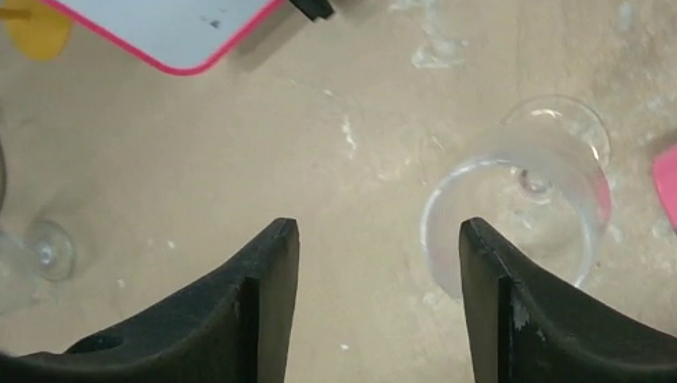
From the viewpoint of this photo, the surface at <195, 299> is 9.6 centimetres away.
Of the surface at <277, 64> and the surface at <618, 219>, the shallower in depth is the surface at <618, 219>.
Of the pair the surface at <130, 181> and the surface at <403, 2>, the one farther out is the surface at <130, 181>.
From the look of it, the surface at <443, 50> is 37.2 centimetres from the camera.
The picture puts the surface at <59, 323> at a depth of 58.1 centimetres.
